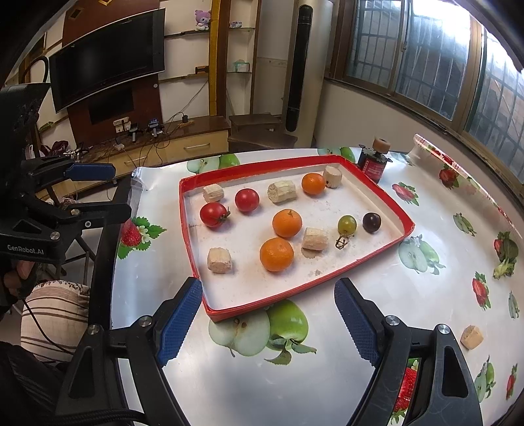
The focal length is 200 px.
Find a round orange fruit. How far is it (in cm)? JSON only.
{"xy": [313, 182], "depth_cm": 29.0}
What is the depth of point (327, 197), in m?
0.309
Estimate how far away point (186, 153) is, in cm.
159.5
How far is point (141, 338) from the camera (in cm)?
6.0
